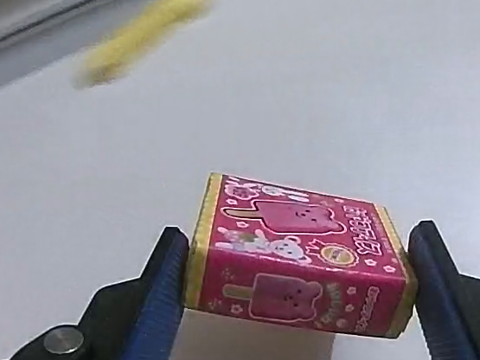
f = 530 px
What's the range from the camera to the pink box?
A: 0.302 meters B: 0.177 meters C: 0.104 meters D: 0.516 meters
C

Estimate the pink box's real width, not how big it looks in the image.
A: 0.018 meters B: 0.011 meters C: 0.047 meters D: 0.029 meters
C

